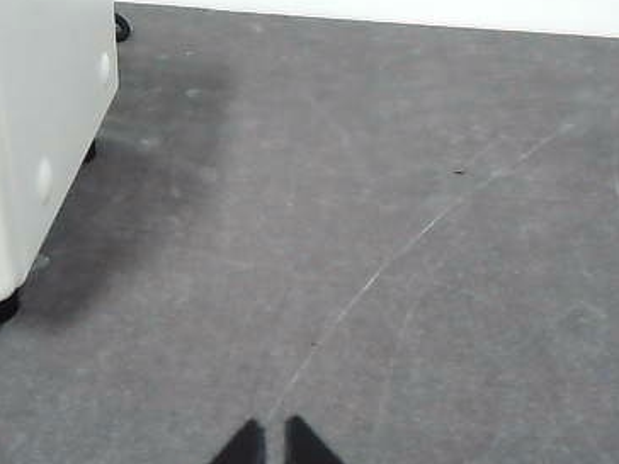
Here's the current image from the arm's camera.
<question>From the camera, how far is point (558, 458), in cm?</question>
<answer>Close to 27.8 cm.</answer>
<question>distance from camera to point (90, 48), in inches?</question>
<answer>Its depth is about 14.5 in.</answer>
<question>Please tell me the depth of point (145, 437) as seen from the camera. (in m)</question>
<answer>About 0.267 m from the camera.</answer>
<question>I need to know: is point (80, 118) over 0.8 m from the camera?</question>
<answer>No</answer>
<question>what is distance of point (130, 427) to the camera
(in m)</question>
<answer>Estimated at 0.270 m.</answer>
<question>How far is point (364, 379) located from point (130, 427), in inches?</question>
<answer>Roughly 3.7 in.</answer>
